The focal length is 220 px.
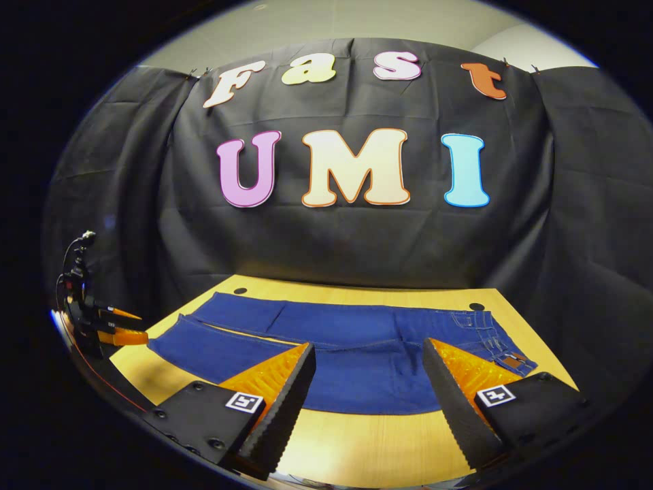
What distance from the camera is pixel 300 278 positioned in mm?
806

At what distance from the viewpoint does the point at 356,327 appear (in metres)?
0.51

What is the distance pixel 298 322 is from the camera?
545mm

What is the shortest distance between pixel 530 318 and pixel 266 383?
1.06m

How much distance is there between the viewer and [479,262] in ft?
2.16

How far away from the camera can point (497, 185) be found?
57.5cm

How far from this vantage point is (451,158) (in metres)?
0.59

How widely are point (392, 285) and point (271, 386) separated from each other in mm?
706

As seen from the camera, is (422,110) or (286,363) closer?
(286,363)

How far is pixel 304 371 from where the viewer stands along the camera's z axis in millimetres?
117

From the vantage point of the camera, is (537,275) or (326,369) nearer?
(326,369)

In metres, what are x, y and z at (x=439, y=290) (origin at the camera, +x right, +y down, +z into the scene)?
(0.390, 0.185, 0.676)

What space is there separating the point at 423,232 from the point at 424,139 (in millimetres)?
368

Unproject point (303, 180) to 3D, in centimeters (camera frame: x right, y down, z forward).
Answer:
(-8.3, -24.5, 70.2)

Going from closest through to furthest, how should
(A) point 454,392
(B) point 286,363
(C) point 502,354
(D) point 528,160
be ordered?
(A) point 454,392 → (B) point 286,363 → (C) point 502,354 → (D) point 528,160

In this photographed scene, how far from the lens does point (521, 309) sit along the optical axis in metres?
0.64

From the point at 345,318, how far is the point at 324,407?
296 mm

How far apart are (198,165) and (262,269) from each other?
58.0 centimetres

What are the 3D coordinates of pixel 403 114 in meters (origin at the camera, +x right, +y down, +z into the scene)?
(0.234, -0.511, 0.587)

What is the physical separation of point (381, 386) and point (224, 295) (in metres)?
0.59

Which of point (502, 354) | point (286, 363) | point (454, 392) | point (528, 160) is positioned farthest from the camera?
point (528, 160)

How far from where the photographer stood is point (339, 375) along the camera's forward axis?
1.175 ft

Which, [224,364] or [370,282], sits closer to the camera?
[224,364]
